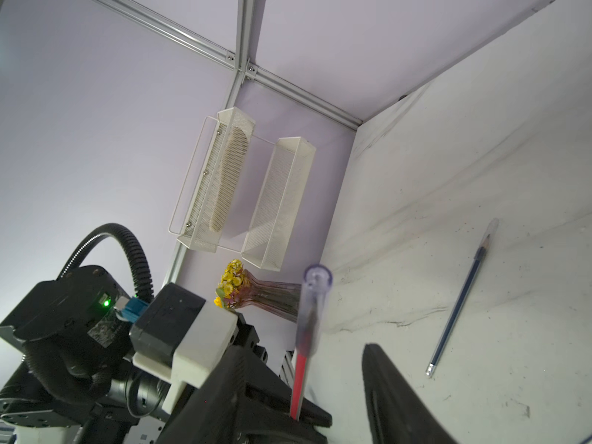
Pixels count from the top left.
1. find the forward offset of the dark pencil at column 484, row 247 from the fingertips along the approach axis
Reply in plain English.
For the fingertips to be even with the dark pencil at column 484, row 247, the arm must advance 19.1 cm.
2. The dark pencil at column 484, row 247, left of the hand or right of it? Reply in plain English.
The side of the gripper that the dark pencil at column 484, row 247 is on is the right.
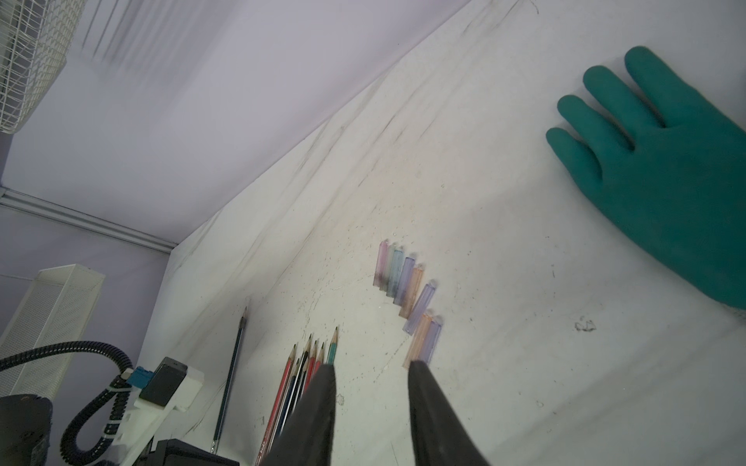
3. find the forward offset of the dark pencil at column 244, row 317 from the fingertips along the approach axis
Reply in plain English.
For the fingertips to be even with the dark pencil at column 244, row 317, the arm must advance 25.5 cm.
4. The green glove at column 661, row 177, left of the hand or right of it? Reply in plain English.
The side of the gripper that the green glove at column 661, row 177 is on is the right.
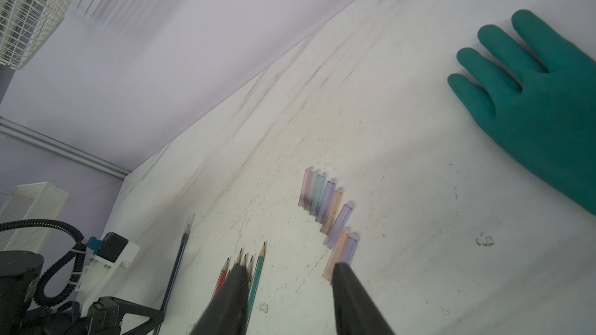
5. find the forward offset of the dark pencil at column 186, row 234 from the fingertips along the approach axis
Reply in plain English.
For the fingertips to be even with the dark pencil at column 186, row 234, the arm must advance 25.0 cm.
6. The green glove at column 549, row 110, left of the hand or right of it? Reply in plain English.
The side of the gripper that the green glove at column 549, row 110 is on is the right.
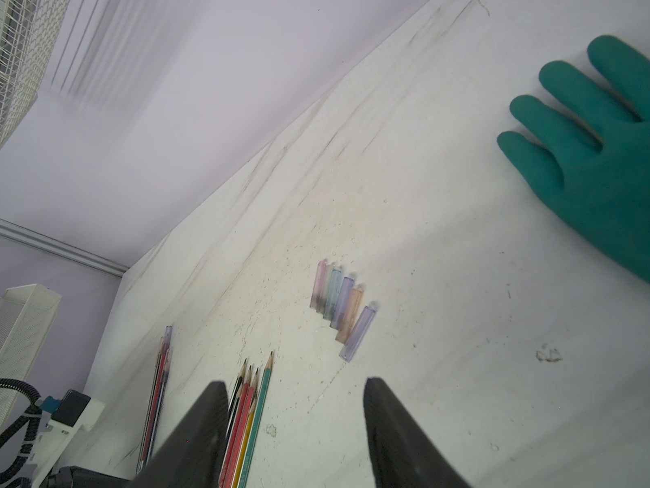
7. find the forward offset of the red pencil at column 246, row 383 from the fingertips along the approach axis
Reply in plain English.
For the fingertips to be even with the red pencil at column 246, row 383, the arm must advance 14.1 cm.
8. The red pencil at column 246, row 383, left of the hand or right of it? Reply in plain English.
The side of the gripper that the red pencil at column 246, row 383 is on is the left.
